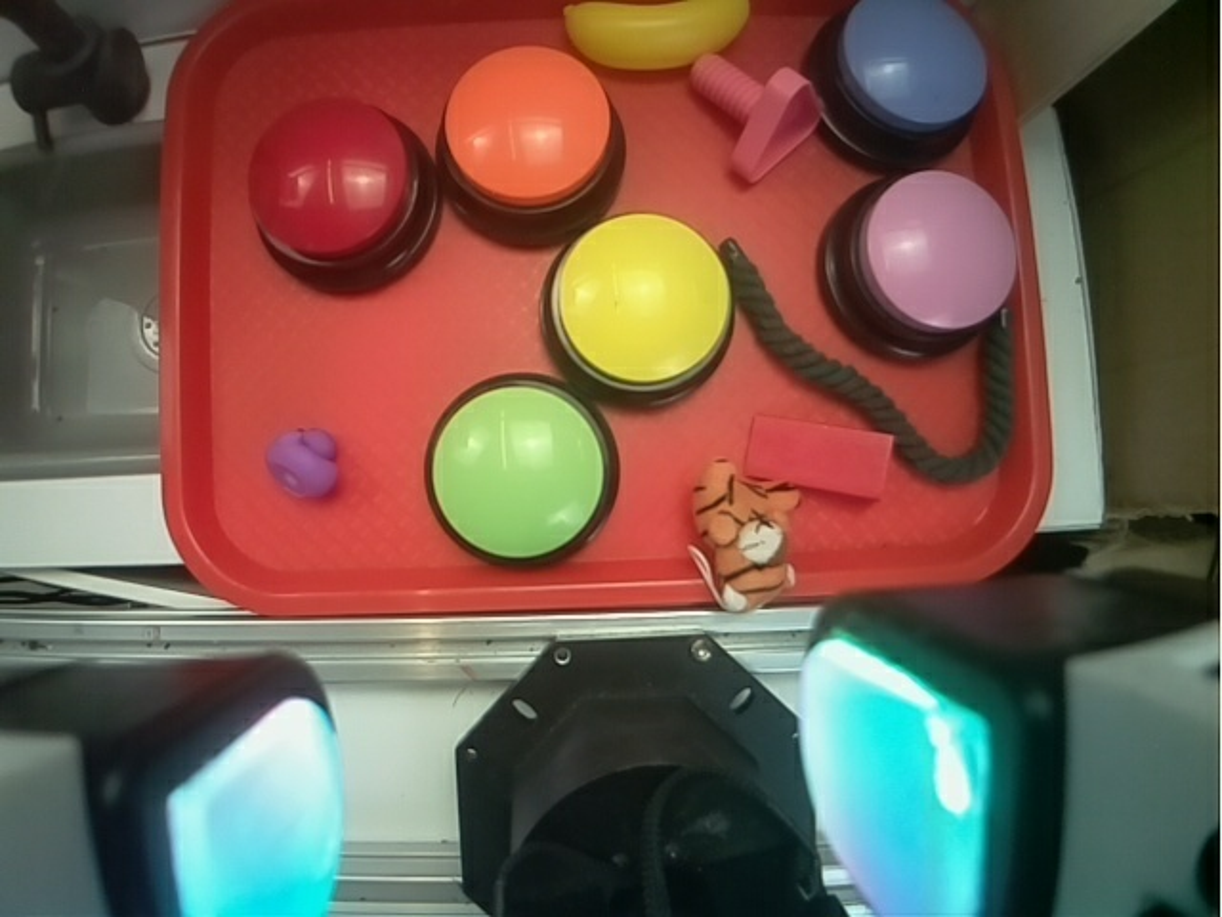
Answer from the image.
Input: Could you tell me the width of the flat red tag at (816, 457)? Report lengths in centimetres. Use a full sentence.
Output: A grasp on the flat red tag at (816, 457) requires a jaw opening of about 3.0 cm.
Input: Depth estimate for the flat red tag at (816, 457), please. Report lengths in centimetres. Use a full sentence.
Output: From the viewpoint of this photo, the flat red tag at (816, 457) is 28.3 cm away.
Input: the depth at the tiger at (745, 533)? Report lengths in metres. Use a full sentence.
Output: Looking through the camera, the tiger at (745, 533) is about 0.257 m away.
